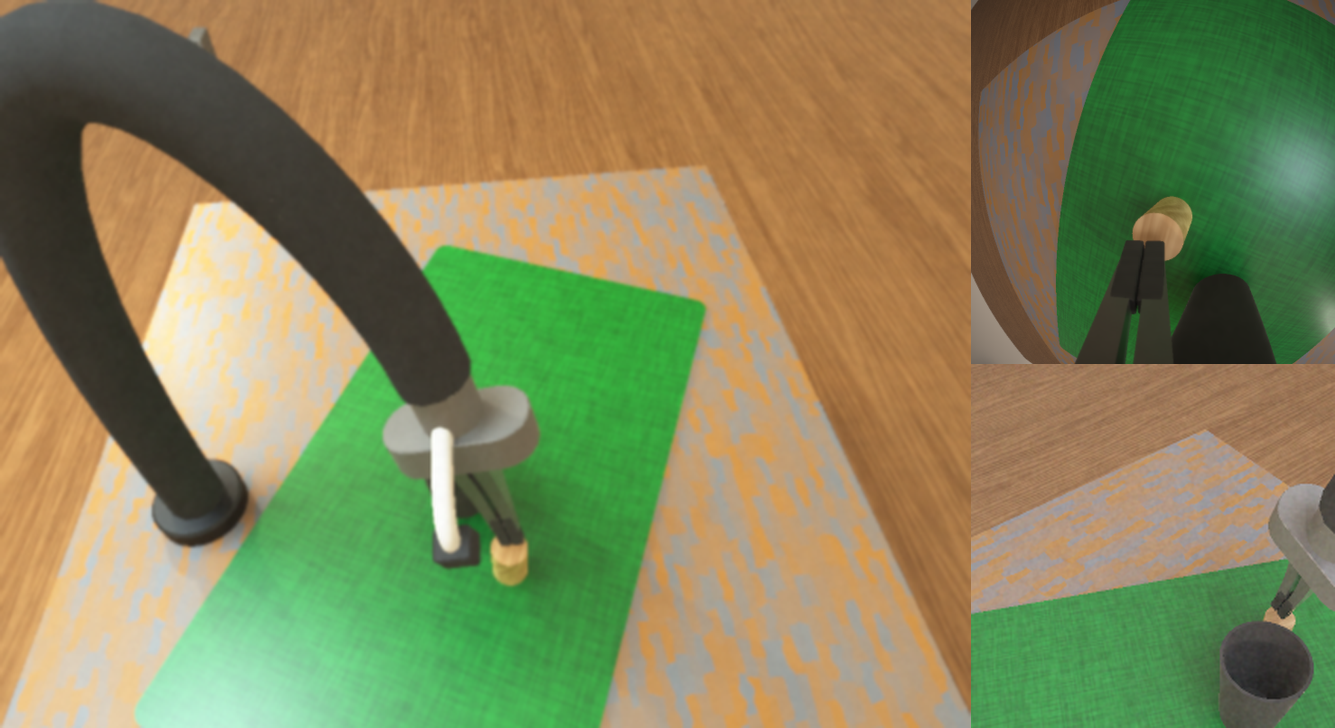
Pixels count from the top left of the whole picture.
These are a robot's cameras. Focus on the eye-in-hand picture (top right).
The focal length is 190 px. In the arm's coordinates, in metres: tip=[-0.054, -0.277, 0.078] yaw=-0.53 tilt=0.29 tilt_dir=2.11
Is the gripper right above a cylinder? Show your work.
Cylinder: at (1165, 225)
Spot straight below the gripper: (1152, 238)
Gap right in the picture ~ 0.009 m
Gap up in the picture ~ 0.011 m
Picture right, in the arm's axes = (cos(yaw), sin(yaw)) = (cos(-0.53), sin(-0.53)) = (0.863, -0.506)
Picture up, in the arm's axes = (-sin(yaw), cos(yaw)) = (0.506, 0.863)
Move = gap right * picture right + gap up * picture up = 0.009 * (0.863, -0.506) + 0.011 * (0.506, 0.863) = (0.013, 0.005) m
New position = tip + move = (-0.054, -0.277) + (0.013, 0.005) = (-0.041, -0.272) m
Length of the move = sqrt(0.013**2 + 0.005**2) = 0.014 m
Lined up (within 0.02 m)? 0.014 < 0.02, so yes
